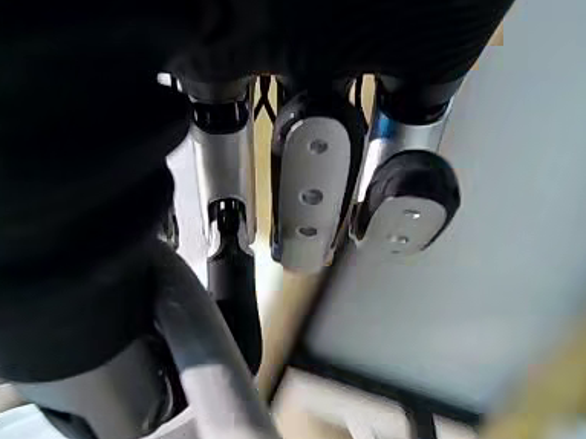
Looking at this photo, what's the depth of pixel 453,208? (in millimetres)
101 millimetres
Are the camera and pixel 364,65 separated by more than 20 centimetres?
No
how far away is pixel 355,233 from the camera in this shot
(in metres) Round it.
0.12 metres
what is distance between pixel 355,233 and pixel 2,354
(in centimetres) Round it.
8 centimetres
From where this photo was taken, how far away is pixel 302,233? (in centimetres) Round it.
11 centimetres
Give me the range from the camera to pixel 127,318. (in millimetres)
75 millimetres
